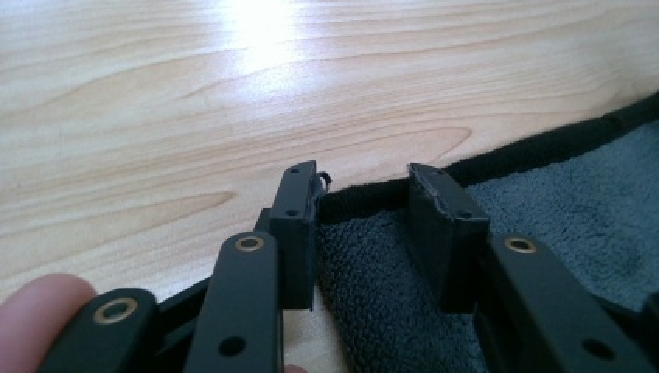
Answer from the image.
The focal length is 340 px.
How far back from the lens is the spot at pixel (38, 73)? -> 12.7 centimeters
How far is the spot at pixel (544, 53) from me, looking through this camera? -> 17.6 centimeters
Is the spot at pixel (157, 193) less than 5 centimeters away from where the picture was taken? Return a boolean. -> False
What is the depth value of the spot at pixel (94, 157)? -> 11.3 centimeters
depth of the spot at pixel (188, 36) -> 14.7 centimeters
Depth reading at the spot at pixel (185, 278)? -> 9.8 centimeters
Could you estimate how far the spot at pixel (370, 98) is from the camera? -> 14.3 centimeters
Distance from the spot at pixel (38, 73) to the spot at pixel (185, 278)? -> 10.2 centimeters
